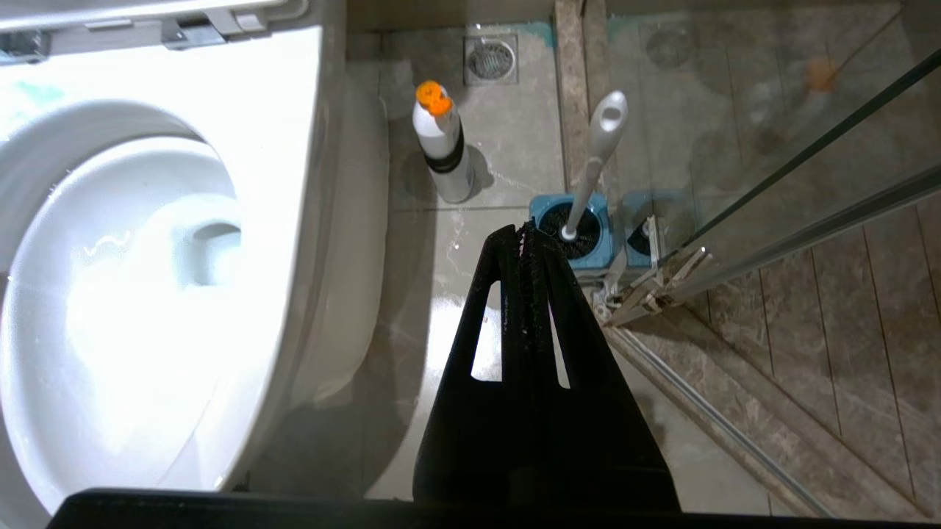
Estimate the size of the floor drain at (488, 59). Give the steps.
Actual span ≈ 9.2 cm
Edge pixels: (464, 60), (515, 58)
Apparent span = √((515 − 464)² + (60 − 58)²) = 51 px
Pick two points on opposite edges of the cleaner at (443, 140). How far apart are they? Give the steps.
Actual span ≈ 5.8 cm
Edge pixels: (422, 148), (463, 134)
Apparent span = √((463 − 422)² + (148 − 134)²) = 43 px
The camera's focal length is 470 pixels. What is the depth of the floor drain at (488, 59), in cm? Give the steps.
Distance from the camera = focal length × actual span / apparent span = 470 × 9.2 / 51 = 84.8 cm
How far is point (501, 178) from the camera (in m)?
0.797
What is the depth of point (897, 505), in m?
0.606
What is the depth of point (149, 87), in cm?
41.6
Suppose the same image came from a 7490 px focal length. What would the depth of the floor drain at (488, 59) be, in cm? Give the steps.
Distance from the camera = focal length × actual span / apparent span = 7490 × 9.2 / 51 = 1351.1 cm
